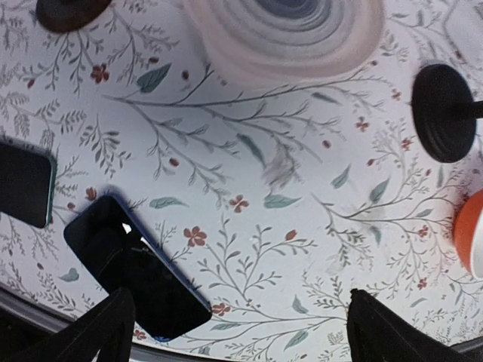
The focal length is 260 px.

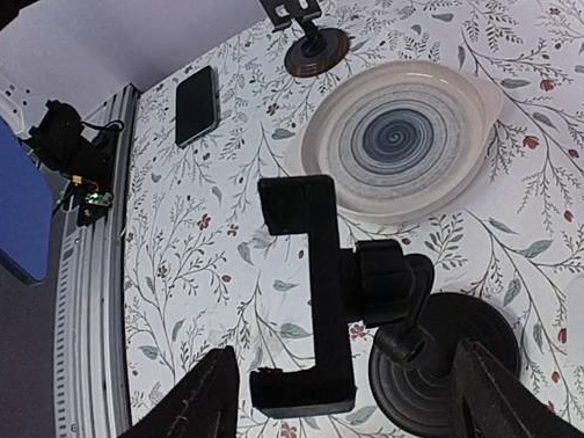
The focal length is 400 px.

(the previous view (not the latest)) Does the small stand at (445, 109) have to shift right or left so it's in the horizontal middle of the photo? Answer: left
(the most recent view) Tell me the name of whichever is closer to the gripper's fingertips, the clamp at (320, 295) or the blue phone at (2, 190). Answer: clamp
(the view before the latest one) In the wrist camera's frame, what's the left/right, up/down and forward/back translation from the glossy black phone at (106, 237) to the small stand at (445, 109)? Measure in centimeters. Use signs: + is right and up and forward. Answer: (33.0, 12.3, 1.1)
